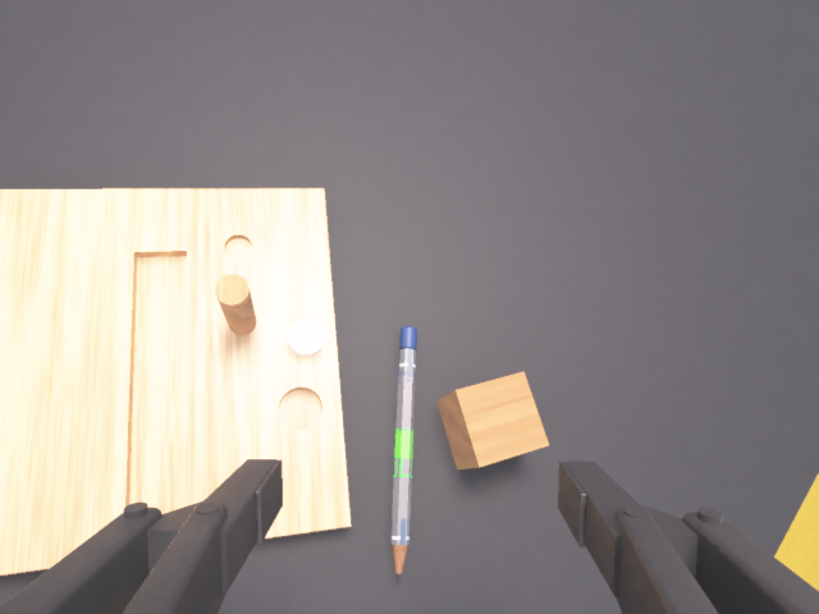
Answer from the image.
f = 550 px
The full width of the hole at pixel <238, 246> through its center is 0.014 metres.
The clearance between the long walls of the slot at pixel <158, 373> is 0.025 metres.
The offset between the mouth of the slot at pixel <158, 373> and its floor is 0.007 metres.
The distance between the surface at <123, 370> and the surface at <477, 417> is 0.171 metres.
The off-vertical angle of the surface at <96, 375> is 90 deg.
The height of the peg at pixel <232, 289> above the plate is 0.050 metres.
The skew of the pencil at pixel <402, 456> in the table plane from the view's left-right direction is 88 deg.
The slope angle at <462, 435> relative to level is 89 deg.
